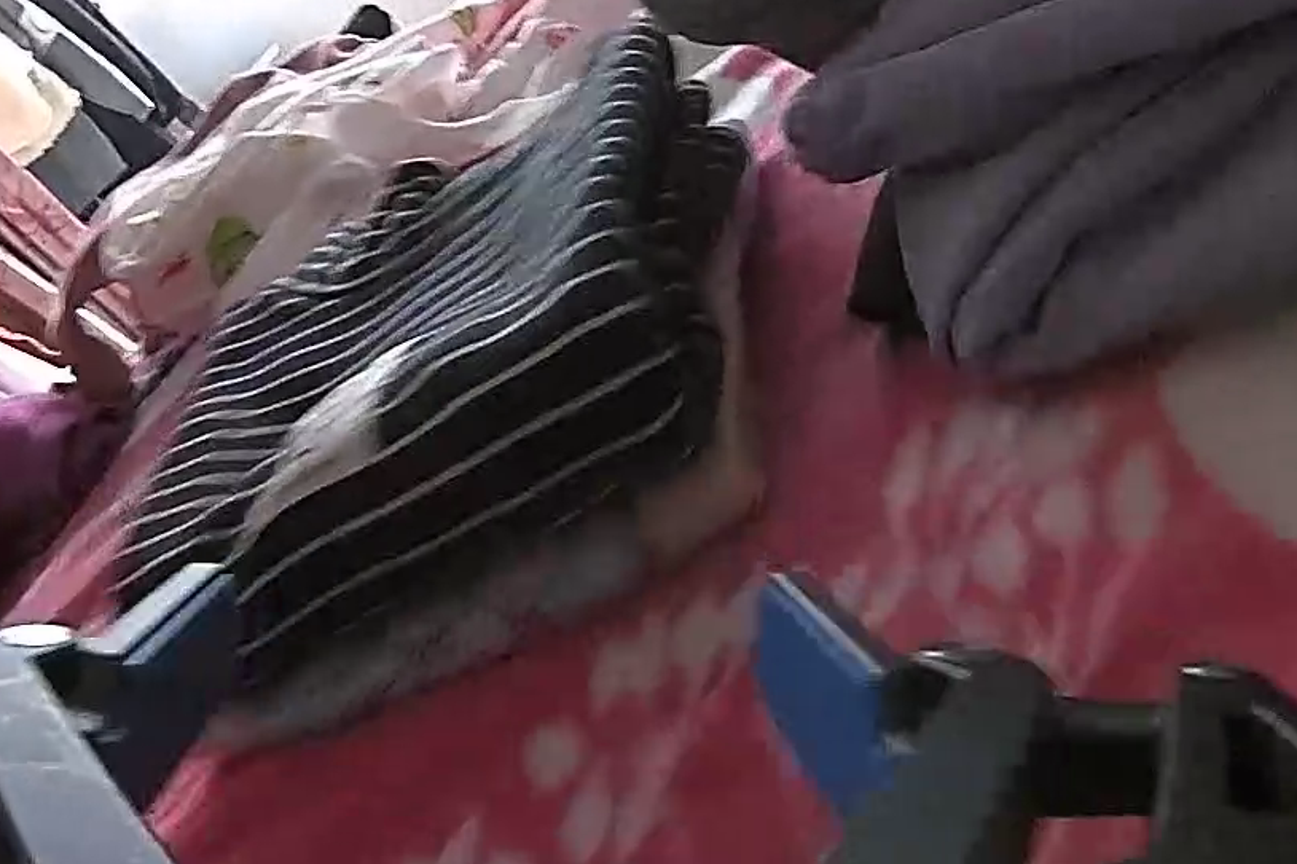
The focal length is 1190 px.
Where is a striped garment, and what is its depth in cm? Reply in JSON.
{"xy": [497, 353], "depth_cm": 25.6}
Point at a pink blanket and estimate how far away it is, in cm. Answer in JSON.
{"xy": [1277, 518], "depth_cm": 16.5}
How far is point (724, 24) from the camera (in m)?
0.284
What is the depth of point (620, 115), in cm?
31.1
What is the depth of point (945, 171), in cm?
23.3
